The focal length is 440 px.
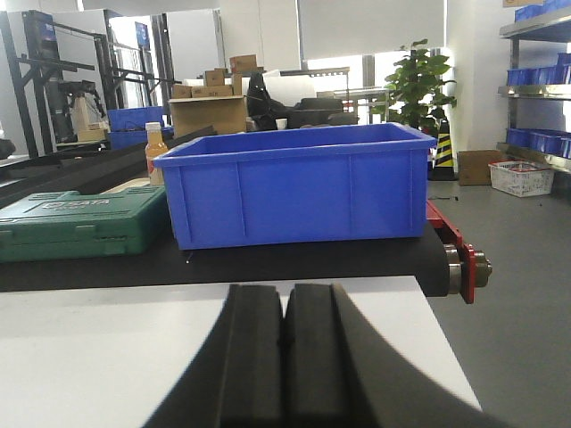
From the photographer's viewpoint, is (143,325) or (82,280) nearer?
(143,325)

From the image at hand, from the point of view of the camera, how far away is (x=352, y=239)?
0.782 m

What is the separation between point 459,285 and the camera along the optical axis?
72.9 centimetres

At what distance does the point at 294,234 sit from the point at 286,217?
36 millimetres

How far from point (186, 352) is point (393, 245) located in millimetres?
389

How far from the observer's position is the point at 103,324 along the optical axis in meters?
0.657

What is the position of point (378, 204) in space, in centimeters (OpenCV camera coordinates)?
(16.2, 0.8, 76.0)

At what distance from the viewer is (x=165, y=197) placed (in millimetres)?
959

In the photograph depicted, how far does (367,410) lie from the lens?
0.070 m

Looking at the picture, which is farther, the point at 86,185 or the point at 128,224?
the point at 86,185

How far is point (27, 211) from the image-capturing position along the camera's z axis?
88.7cm

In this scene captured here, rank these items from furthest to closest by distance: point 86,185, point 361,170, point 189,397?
point 86,185
point 361,170
point 189,397

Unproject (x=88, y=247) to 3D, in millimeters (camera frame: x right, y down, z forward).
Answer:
(-354, 86, 812)

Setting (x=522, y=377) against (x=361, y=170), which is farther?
(x=522, y=377)

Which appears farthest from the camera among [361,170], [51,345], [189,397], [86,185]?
[86,185]

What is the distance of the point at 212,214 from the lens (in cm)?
78.8

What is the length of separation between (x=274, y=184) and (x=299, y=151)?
2.99 inches

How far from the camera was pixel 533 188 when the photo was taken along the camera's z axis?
3.720m

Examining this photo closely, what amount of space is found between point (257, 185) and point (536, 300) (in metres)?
1.829

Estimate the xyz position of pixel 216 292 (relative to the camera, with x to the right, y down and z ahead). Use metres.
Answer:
(-0.111, 0.151, 0.729)

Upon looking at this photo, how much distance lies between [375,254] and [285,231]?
16.1 centimetres

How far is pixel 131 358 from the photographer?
0.563 m

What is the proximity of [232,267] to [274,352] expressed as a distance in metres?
0.697
